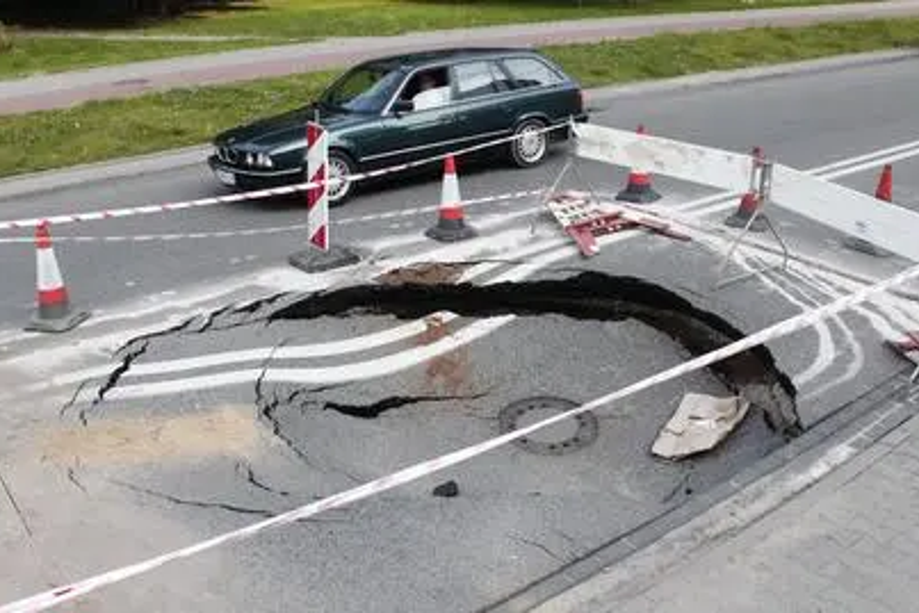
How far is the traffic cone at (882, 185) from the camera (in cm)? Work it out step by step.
Endpoints: (885, 164), (884, 200)
True size ≈ 35.5 cm
Apparent size = sqrt((885 - 884)^2 + (200 - 164)^2) = 36 px
Focal length ≈ 1000 px
Distance from the camera = focal length * true size / apparent size = 1000 * 35.5 / 36 = 986.1 cm
